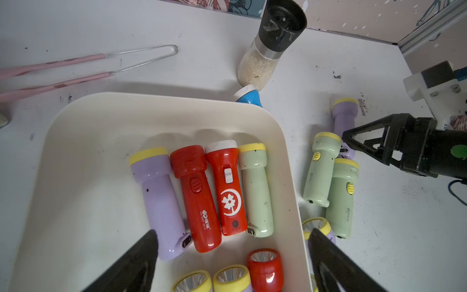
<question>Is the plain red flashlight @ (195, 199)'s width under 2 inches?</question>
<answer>yes</answer>
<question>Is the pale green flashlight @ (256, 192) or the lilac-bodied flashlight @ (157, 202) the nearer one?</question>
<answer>the lilac-bodied flashlight</answer>
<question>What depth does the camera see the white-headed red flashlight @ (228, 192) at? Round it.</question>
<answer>about 8 inches</answer>
